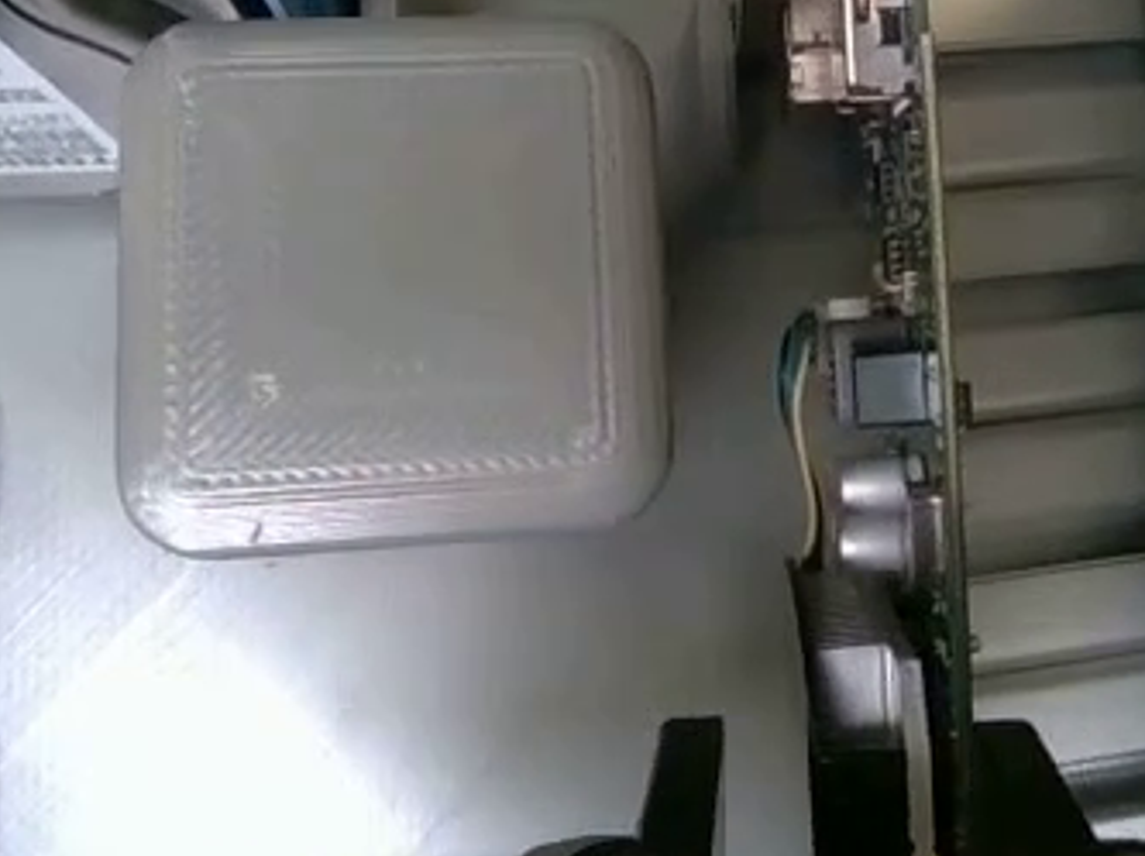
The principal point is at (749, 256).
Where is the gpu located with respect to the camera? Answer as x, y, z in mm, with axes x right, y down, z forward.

13, 19, 134

